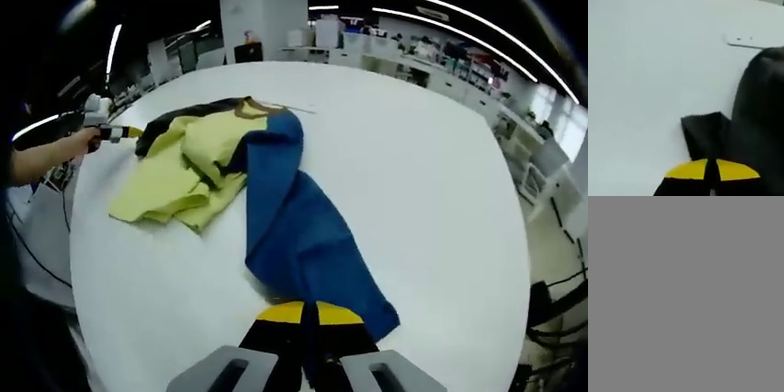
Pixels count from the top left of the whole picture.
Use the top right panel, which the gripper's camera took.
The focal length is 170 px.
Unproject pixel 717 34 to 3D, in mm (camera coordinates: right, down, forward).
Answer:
(66, -137, 353)

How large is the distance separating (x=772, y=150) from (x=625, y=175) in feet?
0.425

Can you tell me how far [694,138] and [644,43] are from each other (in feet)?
0.737

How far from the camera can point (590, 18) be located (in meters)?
0.432

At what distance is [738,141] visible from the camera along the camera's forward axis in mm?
142

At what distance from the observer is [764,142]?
13.9 cm

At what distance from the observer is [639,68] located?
0.247 meters

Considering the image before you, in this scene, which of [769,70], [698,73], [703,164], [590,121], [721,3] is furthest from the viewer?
[721,3]

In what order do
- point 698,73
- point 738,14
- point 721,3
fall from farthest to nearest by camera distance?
point 721,3, point 738,14, point 698,73

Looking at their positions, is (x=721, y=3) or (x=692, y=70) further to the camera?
(x=721, y=3)

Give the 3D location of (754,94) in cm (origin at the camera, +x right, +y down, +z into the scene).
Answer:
(7.5, -0.4, 18.2)

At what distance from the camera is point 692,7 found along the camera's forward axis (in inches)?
20.05

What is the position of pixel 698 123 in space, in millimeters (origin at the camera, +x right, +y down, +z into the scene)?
(12, 24, 166)

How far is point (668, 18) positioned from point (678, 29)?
0.083 m

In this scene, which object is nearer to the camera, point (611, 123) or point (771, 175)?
point (771, 175)

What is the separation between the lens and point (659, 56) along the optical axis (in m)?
0.275

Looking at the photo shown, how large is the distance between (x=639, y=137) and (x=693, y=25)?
12.18 inches

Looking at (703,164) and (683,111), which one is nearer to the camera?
(703,164)

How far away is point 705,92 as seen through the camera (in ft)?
0.710

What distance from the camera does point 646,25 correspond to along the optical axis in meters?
0.376

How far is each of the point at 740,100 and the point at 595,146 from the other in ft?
0.529

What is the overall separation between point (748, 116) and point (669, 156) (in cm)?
8.6

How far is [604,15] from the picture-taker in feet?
1.461
